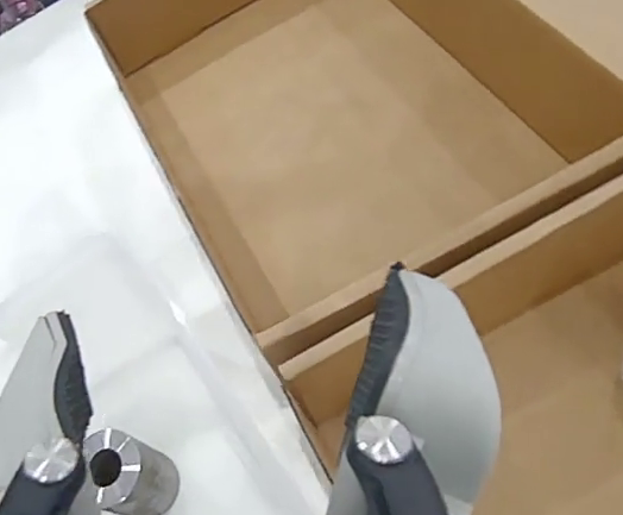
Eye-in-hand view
[INFO] camera range to point (199,395): 31.7 cm
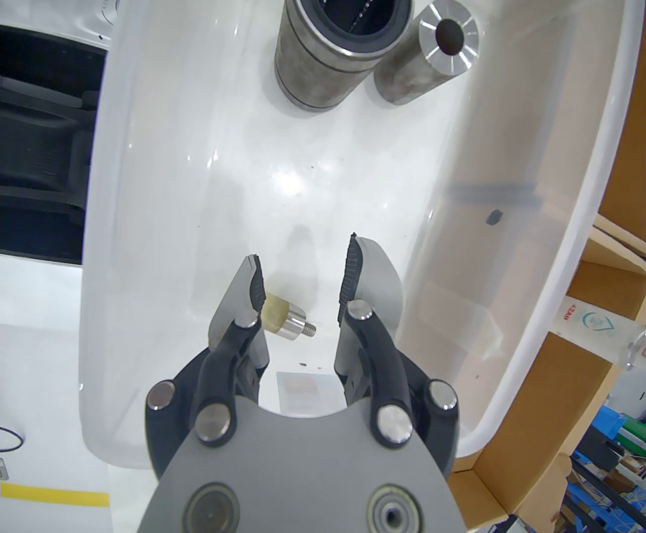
[INFO] camera range to the small brass-and-steel stud at (284,320): 17.2 cm
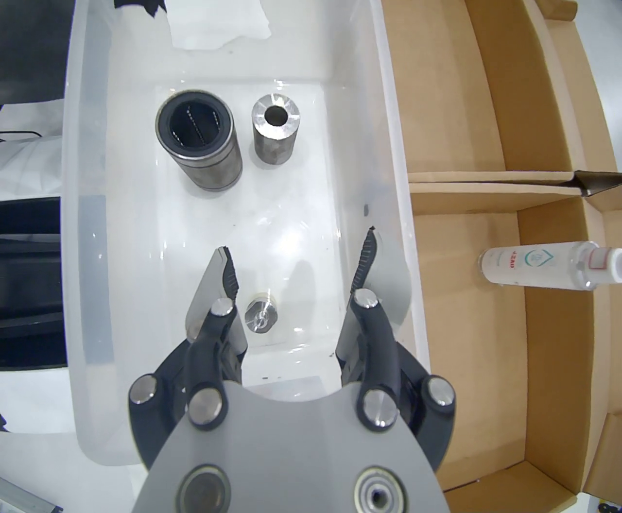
[INFO] camera range to the plain metal sleeve at (274,128): 17.9 cm
